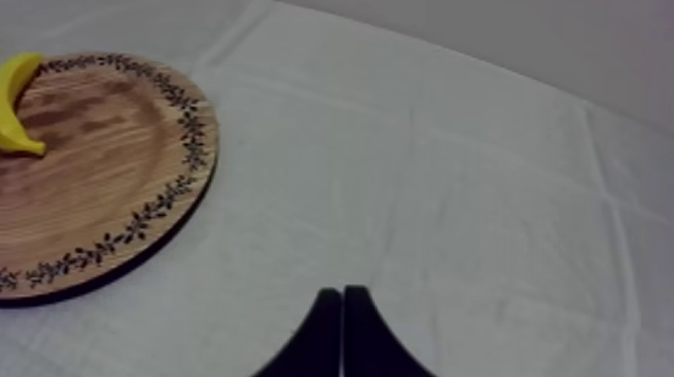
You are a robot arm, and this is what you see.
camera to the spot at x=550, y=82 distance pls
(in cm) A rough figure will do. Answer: 60
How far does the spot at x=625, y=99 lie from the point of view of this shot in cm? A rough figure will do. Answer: 59
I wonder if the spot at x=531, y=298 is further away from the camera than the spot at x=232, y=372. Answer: Yes
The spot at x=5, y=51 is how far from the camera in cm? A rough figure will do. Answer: 44
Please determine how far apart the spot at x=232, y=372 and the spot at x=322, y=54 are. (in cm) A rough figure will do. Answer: 39
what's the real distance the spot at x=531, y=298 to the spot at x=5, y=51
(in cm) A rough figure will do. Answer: 60
